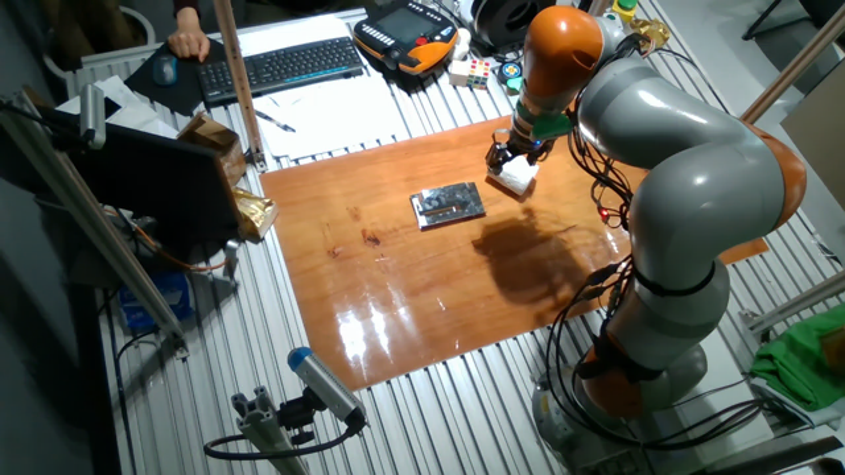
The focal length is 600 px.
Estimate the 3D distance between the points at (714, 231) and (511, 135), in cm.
58.0
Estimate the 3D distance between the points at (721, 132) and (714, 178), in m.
0.106
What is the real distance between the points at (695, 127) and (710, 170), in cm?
11.3
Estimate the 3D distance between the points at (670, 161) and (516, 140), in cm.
49.8
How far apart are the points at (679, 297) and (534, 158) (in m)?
0.594
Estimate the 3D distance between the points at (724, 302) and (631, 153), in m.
0.243
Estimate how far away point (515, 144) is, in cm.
122.5
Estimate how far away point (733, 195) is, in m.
0.695
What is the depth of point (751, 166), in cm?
70.3
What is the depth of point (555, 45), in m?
0.953
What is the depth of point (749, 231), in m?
0.717
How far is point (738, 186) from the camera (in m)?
0.697
